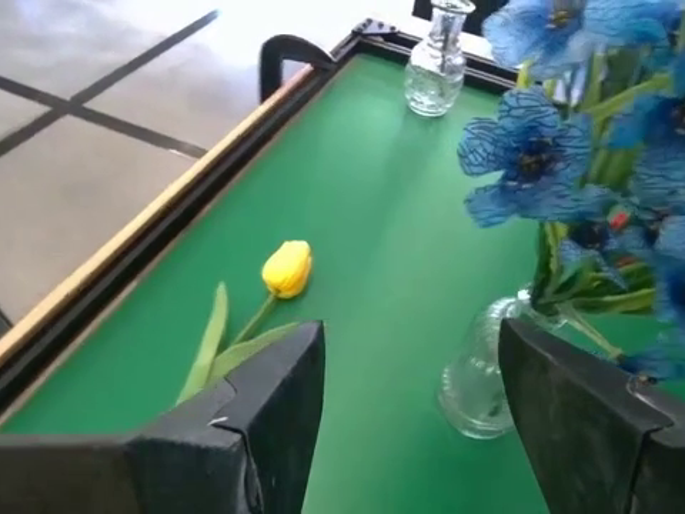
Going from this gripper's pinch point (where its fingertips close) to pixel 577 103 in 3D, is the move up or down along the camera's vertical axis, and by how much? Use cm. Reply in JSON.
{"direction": "up", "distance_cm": 6.1}

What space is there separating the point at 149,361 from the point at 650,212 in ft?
1.080

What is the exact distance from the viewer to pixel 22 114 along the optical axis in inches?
74.98

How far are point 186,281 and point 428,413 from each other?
0.225 m

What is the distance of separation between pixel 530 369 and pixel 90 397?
0.324 m

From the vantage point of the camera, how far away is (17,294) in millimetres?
1350

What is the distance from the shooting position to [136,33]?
2.441 m

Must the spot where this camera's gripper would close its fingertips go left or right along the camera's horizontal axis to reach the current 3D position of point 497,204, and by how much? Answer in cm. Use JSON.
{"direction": "right", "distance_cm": 2.3}

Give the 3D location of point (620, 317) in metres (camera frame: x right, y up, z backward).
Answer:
(0.260, -0.057, -0.415)

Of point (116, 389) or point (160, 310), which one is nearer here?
point (116, 389)

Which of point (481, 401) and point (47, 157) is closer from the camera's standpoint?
point (481, 401)

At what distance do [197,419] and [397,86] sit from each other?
0.657 meters

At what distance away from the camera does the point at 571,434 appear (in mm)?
72

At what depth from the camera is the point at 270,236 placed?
1.450ft

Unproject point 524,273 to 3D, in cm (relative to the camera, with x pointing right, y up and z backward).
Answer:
(17.8, -1.6, -44.1)

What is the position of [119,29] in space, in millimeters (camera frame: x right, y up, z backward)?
(-1153, 1179, -2457)

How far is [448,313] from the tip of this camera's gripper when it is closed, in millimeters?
303

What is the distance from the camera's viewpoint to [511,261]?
0.449 meters

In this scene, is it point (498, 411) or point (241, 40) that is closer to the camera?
point (498, 411)

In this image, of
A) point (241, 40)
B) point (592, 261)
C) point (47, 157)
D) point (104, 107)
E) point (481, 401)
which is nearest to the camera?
point (592, 261)

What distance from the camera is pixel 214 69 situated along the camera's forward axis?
228.3 cm

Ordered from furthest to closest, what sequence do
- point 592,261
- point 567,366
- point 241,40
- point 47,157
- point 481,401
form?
1. point 241,40
2. point 47,157
3. point 481,401
4. point 592,261
5. point 567,366

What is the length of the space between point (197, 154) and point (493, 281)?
1.628 metres

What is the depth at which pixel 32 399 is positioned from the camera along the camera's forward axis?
319 mm

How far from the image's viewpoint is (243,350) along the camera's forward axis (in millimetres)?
347

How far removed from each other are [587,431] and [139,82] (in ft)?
7.944

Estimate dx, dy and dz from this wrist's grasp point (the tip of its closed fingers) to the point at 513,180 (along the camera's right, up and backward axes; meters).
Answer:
(0.026, 0.039, -0.006)
